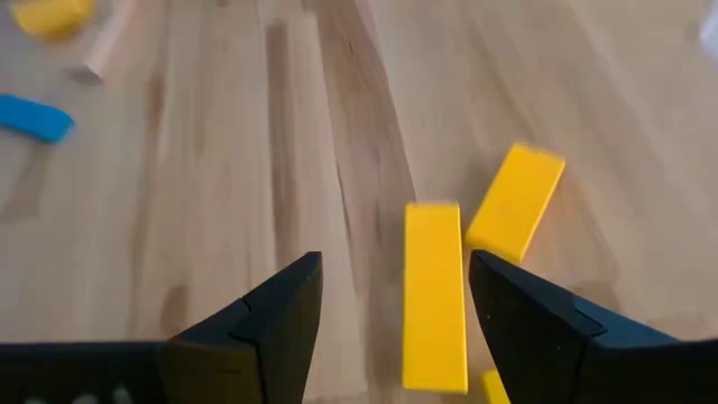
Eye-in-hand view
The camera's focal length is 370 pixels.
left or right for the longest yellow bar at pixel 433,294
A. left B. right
B

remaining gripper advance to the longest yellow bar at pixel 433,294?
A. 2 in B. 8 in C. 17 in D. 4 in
A

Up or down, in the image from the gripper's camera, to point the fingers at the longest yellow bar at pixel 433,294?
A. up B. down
B

